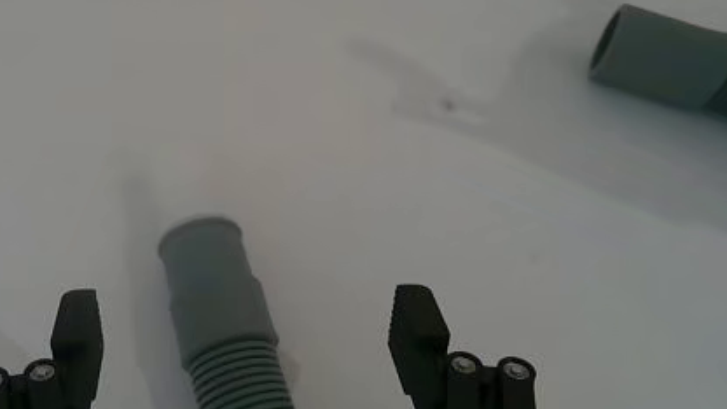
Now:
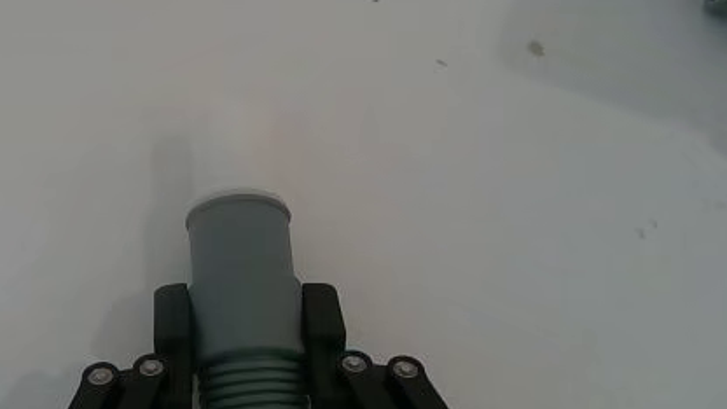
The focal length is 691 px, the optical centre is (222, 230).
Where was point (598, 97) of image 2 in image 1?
[496, 147]
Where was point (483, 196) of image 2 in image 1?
[398, 226]
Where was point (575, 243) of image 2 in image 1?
[473, 264]
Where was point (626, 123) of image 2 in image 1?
[518, 168]
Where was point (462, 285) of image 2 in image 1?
[378, 297]
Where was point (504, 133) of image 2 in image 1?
[417, 175]
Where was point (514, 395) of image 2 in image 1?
hidden
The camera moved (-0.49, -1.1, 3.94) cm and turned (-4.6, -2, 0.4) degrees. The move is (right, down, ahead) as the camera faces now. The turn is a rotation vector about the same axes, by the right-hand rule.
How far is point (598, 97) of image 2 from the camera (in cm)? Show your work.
Match in image 1: (496, 147)
Lens distortion: small
Corrected for the turn = (496, 147) rotated by (4.6, 2, -0.4) degrees = (527, 86)
Shift in x = 527 − 598 = -71 px
Pixels from centre = 527 − 222 = 305 px
Depth = (focal length × move right − pixels from centre × move ahead) ÷ shift = (691 × (-0.49) − 305 × 3.94) ÷ (-71) = (-338.59 − 1201.7) ÷ (-71) = -1540.29 ÷ (-71) = 21.7 cm
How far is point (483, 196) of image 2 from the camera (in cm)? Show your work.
Match in image 1: (398, 226)
Lens distortion: small
Corrected for the turn = (398, 226) rotated by (4.6, 2, -0.4) degrees = (424, 169)
Shift in x = 424 − 483 = -59 px
Pixels from centre = 424 − 222 = 202 px
Depth = (focal length × move right − pixels from centre × move ahead) ÷ shift = (691 × (-0.49) − 202 × 3.94) ÷ (-59) = (-338.59 − 795.88) ÷ (-59) = -1134.47 ÷ (-59) = 19.2 cm
